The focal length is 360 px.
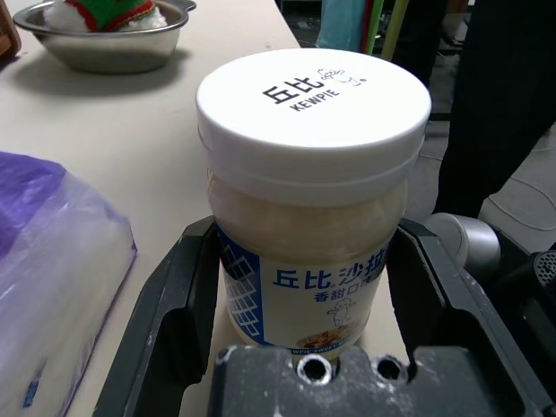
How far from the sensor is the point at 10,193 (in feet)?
0.35

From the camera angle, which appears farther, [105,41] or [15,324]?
[105,41]

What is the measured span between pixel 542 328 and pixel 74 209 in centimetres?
32.0

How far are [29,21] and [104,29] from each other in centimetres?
6.6

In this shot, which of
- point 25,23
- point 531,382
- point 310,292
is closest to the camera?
point 531,382

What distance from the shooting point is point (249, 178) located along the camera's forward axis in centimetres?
6.9

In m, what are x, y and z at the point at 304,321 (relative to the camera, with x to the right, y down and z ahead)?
(0.007, 0.031, 0.098)

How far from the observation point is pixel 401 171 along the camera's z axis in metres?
0.07

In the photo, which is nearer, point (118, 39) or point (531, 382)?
point (531, 382)

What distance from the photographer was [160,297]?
7.2 cm

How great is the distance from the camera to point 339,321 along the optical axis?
10.2 centimetres

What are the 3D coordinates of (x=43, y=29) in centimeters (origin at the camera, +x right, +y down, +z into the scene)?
(-18.7, -14.4, 28.2)

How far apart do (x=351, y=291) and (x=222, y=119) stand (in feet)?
0.18

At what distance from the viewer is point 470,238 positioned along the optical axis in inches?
14.66

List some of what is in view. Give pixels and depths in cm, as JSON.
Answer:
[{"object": "toy", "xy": [107, 8], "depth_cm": 28.8}, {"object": "metal dish", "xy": [99, 47], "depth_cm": 29.7}]

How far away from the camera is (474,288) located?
0.07m

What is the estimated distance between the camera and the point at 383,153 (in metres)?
0.07

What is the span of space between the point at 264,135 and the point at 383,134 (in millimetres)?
21
